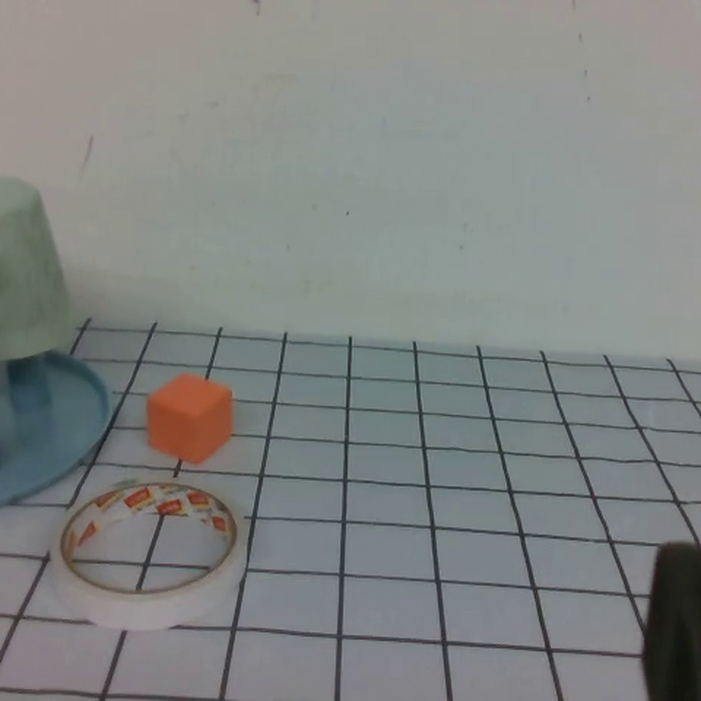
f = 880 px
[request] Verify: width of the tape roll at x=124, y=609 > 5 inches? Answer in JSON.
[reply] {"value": false}
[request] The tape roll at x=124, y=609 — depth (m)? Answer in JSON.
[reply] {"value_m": 0.350}
